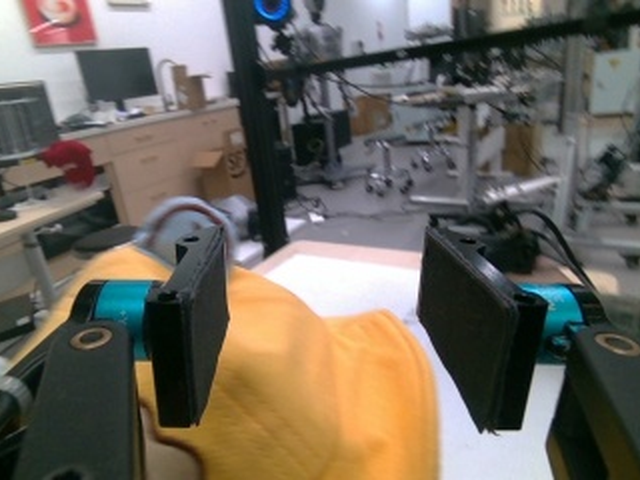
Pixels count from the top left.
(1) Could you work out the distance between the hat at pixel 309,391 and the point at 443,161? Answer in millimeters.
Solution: 4008 millimeters.
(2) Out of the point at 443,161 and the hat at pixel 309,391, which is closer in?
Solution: The hat at pixel 309,391.
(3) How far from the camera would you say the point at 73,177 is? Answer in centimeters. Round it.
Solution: 167 centimeters.
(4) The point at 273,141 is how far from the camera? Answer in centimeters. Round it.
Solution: 165 centimeters.
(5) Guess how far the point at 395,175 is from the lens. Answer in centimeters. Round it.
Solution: 374 centimeters.
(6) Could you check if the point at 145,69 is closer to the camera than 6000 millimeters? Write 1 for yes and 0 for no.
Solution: 1
